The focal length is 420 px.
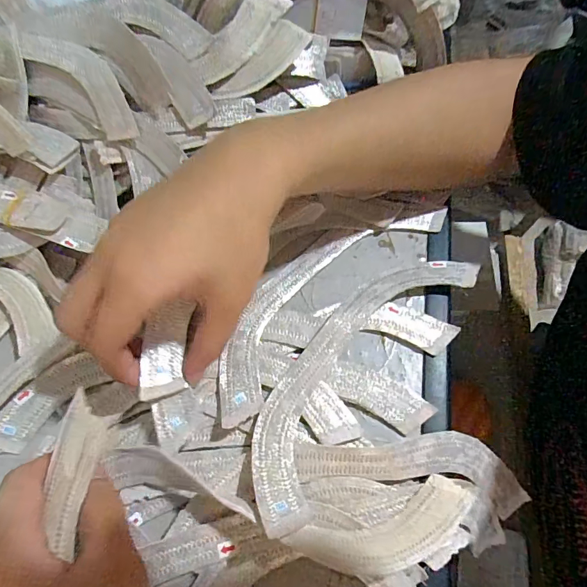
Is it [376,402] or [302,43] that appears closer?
[376,402]

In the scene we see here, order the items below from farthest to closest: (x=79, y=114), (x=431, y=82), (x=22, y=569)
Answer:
(x=79, y=114) > (x=431, y=82) > (x=22, y=569)

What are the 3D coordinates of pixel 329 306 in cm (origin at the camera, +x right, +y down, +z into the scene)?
(2.5, 1.0, 29.6)

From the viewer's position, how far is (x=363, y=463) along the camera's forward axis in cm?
23.3

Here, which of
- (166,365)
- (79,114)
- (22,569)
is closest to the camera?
(22,569)

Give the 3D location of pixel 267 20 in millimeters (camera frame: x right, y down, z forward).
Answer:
(-20, -203, 322)

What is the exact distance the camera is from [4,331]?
11.04 inches

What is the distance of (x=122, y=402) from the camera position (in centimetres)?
25.6

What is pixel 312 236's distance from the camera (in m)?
0.318

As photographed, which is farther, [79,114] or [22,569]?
[79,114]

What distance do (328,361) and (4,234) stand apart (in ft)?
0.801

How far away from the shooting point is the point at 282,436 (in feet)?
0.793

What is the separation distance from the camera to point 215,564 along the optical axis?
0.216 m

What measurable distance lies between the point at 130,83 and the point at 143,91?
0.011 meters

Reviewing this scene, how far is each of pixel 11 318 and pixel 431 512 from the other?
0.958 feet

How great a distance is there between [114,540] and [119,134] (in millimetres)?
270

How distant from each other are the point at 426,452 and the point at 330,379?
7.0 centimetres

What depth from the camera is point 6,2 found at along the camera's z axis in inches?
13.25

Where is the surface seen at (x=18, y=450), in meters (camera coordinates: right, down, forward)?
(-0.169, 0.097, 0.247)

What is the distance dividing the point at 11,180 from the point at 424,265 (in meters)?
0.317

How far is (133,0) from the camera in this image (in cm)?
32.6

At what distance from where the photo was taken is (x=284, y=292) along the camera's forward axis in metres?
0.298

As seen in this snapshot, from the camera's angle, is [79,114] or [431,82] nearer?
[431,82]
